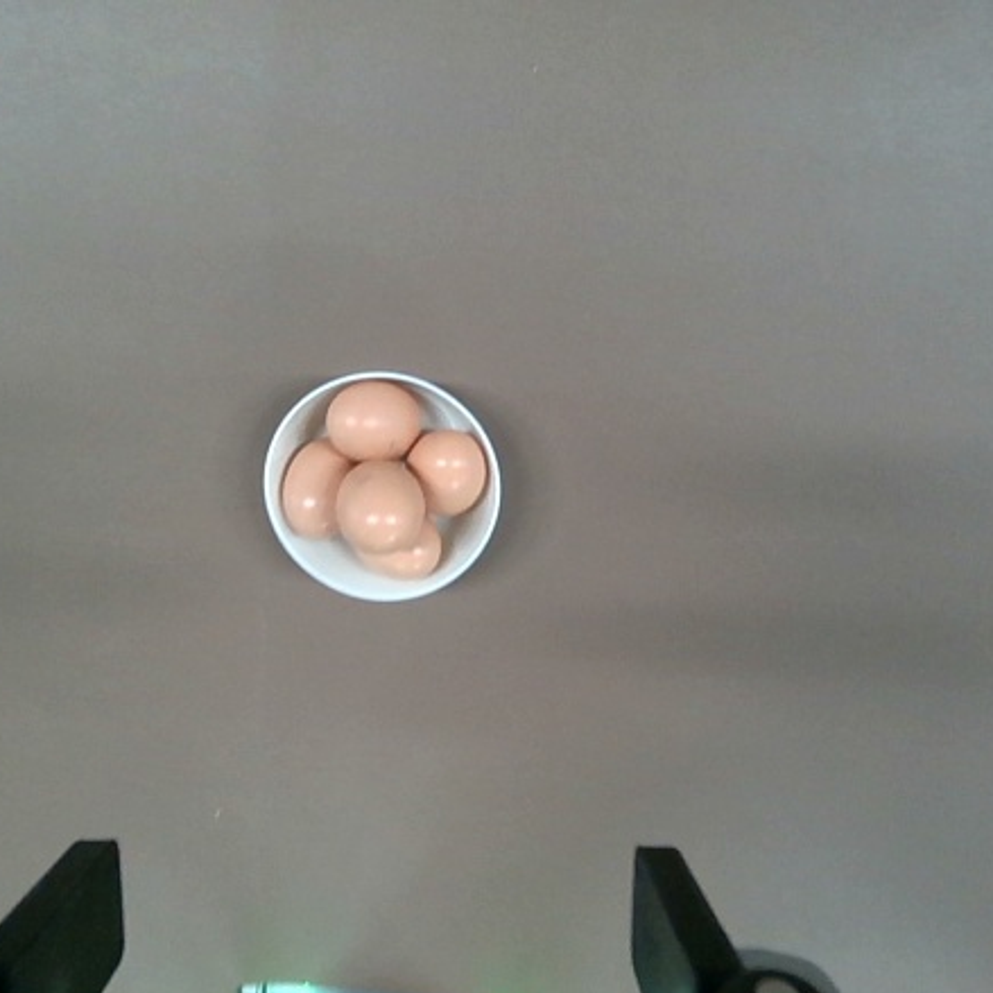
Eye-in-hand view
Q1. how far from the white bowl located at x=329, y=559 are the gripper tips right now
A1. I'd put it at 30 cm.

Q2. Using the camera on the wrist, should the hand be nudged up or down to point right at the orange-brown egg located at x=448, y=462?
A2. Direction: up.

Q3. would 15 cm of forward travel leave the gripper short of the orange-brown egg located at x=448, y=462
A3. yes

